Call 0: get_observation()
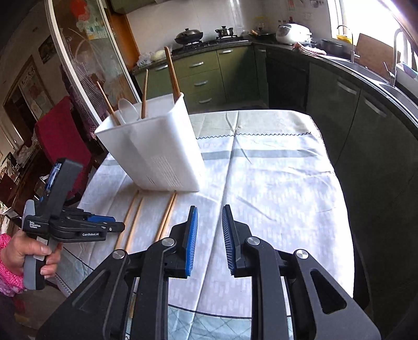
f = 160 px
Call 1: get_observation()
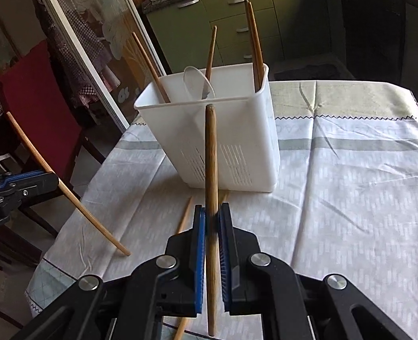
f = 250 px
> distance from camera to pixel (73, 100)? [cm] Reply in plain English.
It's 129.8 cm away.
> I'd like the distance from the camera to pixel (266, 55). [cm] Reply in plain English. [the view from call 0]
I'd say 107.4 cm.
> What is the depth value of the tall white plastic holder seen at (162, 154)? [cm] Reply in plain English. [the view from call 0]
21.4 cm.
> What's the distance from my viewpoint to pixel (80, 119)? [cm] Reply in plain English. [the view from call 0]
97.5 cm from the camera.
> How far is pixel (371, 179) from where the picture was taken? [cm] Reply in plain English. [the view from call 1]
About 27.8 cm from the camera.
